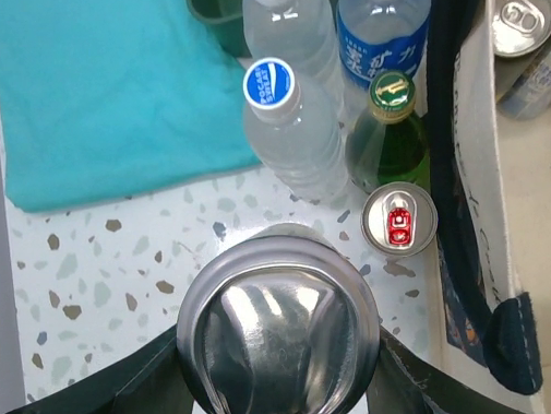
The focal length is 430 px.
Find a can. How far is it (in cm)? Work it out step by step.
Position in the image: (398, 215)
Edges: (361, 220), (436, 220)
Span in pixels = 436 - 361 = 75 px
True span ~ 5.0 cm
Distance = focal length * true span / span in pixels = 430 * 5.0 / 75 = 28.7 cm
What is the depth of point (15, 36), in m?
0.460
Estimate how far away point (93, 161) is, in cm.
44.3
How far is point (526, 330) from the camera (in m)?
0.157
